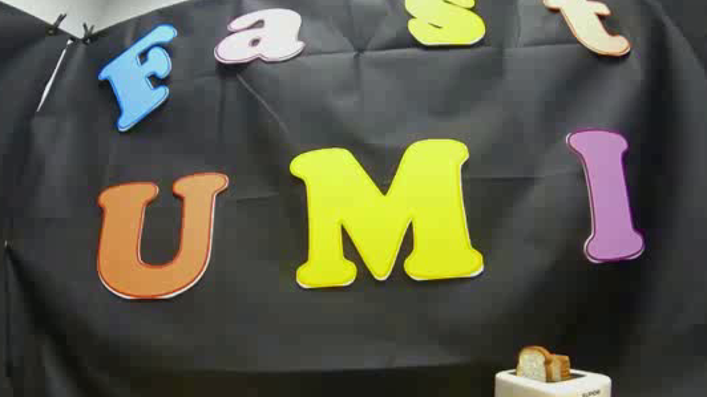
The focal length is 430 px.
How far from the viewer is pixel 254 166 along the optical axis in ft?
2.612

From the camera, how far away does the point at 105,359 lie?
644mm

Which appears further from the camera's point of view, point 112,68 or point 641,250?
point 112,68

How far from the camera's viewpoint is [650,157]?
76.0 centimetres

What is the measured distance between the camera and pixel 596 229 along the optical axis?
0.739m

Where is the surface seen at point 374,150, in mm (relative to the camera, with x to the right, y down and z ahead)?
(40, -105, 804)

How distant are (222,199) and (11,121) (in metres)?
0.623

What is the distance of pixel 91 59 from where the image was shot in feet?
3.171

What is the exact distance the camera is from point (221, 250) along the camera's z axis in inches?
28.70

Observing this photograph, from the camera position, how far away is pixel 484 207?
2.552 ft

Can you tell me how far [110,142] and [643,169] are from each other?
115.3 centimetres

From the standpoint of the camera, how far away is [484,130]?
0.831 m

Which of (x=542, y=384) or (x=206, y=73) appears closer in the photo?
(x=542, y=384)

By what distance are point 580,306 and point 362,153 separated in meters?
0.534

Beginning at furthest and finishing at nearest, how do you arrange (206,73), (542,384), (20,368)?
(206,73) → (20,368) → (542,384)

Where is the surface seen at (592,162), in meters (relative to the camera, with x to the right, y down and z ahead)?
(0.491, -0.111, 0.785)

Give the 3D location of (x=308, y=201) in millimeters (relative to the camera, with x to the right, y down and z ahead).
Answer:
(-79, 4, 764)

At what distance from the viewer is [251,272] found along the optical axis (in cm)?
71.8

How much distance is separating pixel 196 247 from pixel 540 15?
40.95 inches

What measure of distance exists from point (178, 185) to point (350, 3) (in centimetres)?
64.8

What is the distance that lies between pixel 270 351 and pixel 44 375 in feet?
1.655

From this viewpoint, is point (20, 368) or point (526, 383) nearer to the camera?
point (526, 383)

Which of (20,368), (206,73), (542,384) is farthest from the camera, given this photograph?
(206,73)
